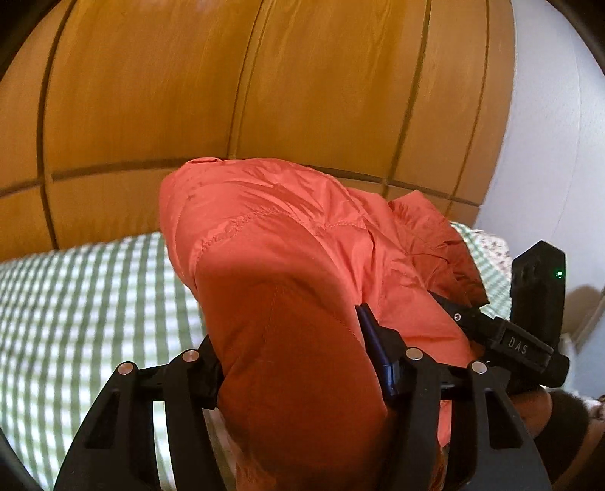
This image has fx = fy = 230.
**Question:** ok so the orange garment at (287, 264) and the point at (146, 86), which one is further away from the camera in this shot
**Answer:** point at (146, 86)

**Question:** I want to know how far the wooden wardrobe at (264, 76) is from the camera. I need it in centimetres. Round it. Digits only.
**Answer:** 29

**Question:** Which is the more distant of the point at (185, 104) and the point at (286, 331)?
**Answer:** point at (185, 104)

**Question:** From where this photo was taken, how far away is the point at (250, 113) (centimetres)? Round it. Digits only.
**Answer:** 32

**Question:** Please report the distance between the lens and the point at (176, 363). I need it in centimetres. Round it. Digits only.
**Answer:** 7

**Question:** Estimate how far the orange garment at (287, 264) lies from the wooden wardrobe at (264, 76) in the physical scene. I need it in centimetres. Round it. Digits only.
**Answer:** 35

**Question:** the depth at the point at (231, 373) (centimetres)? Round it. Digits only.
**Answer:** 7

